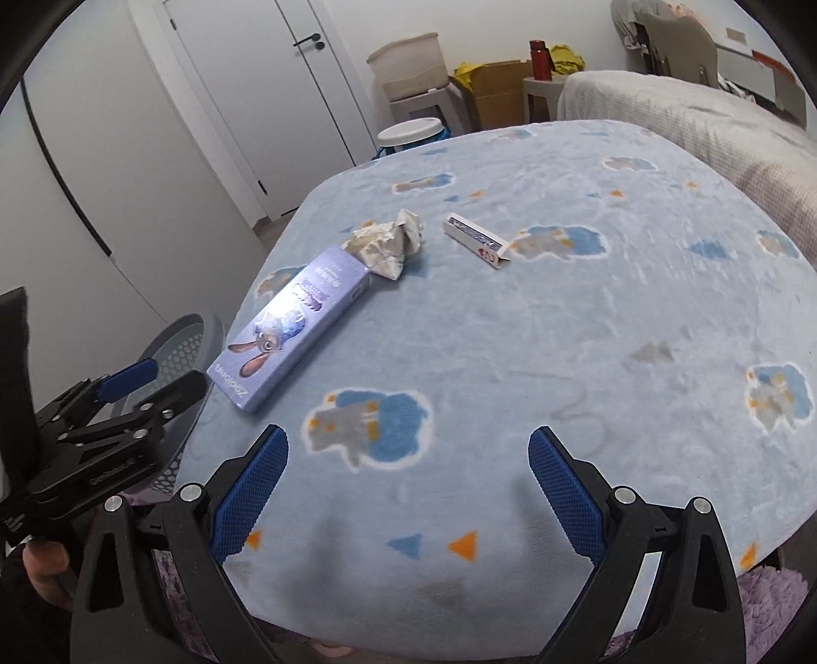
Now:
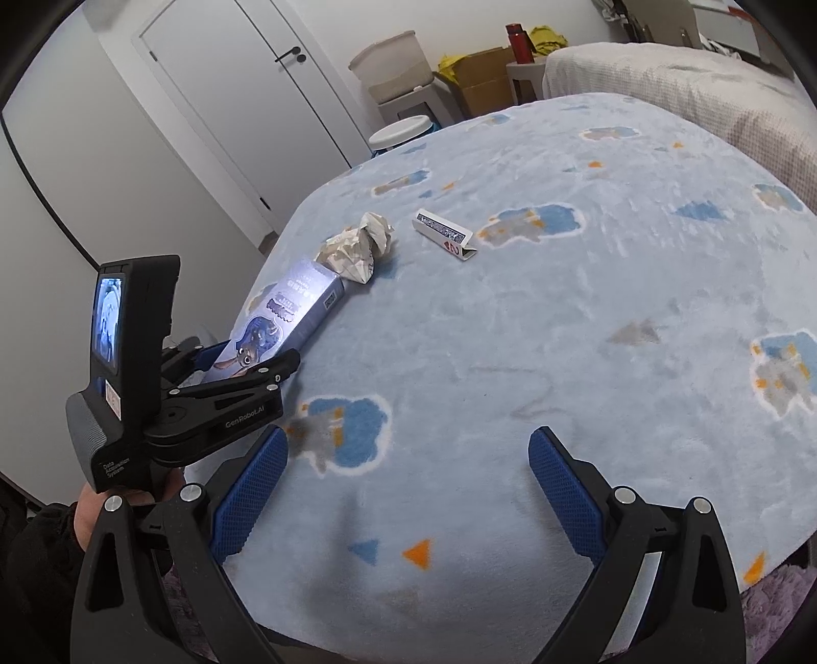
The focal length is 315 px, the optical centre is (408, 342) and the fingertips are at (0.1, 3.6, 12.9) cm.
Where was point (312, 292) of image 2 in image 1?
[342, 282]
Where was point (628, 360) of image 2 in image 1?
[648, 375]
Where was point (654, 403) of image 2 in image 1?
[669, 414]
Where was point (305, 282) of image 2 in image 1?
[335, 272]
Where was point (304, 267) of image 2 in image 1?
[334, 256]
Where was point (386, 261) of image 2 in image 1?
[413, 260]
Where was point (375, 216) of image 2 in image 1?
[410, 215]
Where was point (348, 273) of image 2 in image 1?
[379, 267]
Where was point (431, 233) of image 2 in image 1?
[464, 238]
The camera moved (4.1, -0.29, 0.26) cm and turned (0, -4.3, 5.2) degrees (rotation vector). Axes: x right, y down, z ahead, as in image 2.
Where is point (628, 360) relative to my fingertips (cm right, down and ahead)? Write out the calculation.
Match in image 1: (648, 375)
Lens distortion: too large to triangulate
Depth by eye ≈ 13.3 cm
Right of the camera ≈ 11.3 cm
Down from the camera ≈ 0.9 cm
From the fingertips = (right, down, depth) − fingertips = (11.3, 0.9, 13.3) − (0.1, 3.6, 12.9) = (11.2, -2.7, 0.4) cm
Would the fingertips close on that exact spot? no
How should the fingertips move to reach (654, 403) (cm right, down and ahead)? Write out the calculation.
Match in image 1: (669, 414)
Lens distortion: too large to triangulate
Depth by eye ≈ 11.4 cm
Right of the camera ≈ 11.7 cm
Down from the camera ≈ 2.9 cm
From the fingertips = (right, down, depth) − fingertips = (11.7, 2.9, 11.4) − (0.1, 3.6, 12.9) = (11.6, -0.7, -1.5) cm
Would the fingertips close on that exact spot? no
